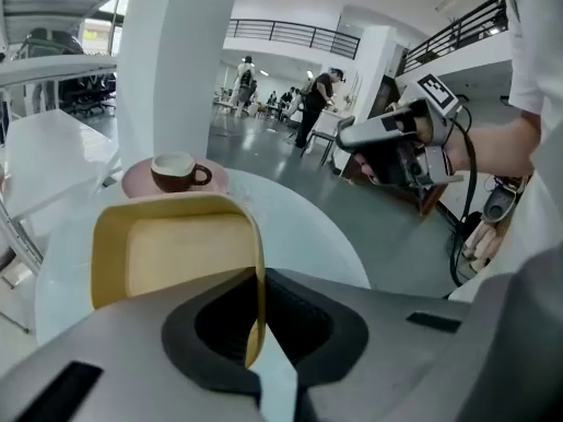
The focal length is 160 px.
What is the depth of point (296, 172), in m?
2.006
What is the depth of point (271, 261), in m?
0.276
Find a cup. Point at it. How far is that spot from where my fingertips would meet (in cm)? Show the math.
Where the fingertips would meet: pixel (270, 264), depth ≈ 11.0 cm
Cup: pixel (174, 171), depth ≈ 32.7 cm
Forward = object depth − fingertip depth = 32.7 − 11.0 = 21.7 cm
Right of the fingertips ≈ -18.6 cm
Down from the fingertips ≈ -8.9 cm
Distance = √(forward² + right² + down²) = √(21.7² + (-18.6)² + (-8.9)²) = 29.9 cm
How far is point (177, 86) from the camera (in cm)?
37.5
